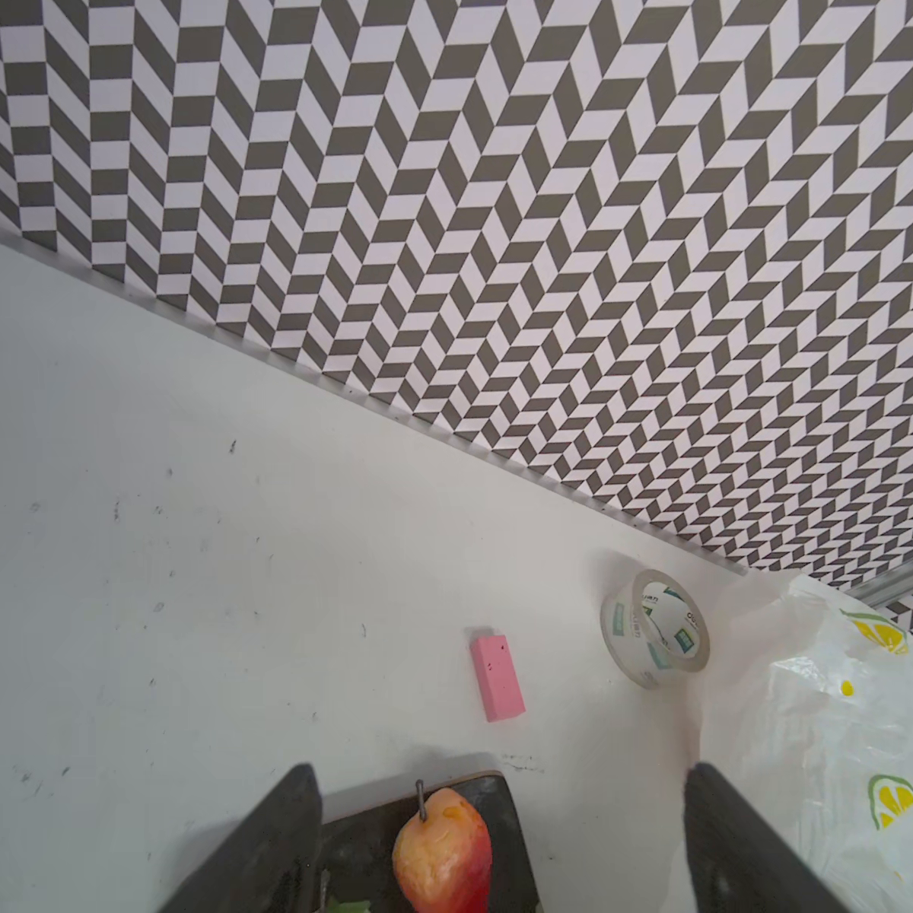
Question: What forward distance along the gripper's axis separates the fingertips from the small pink block in cm?
Answer: 26.2 centimetres.

Question: On which side, left or right, of the fingers is the small pink block?
Answer: Right.

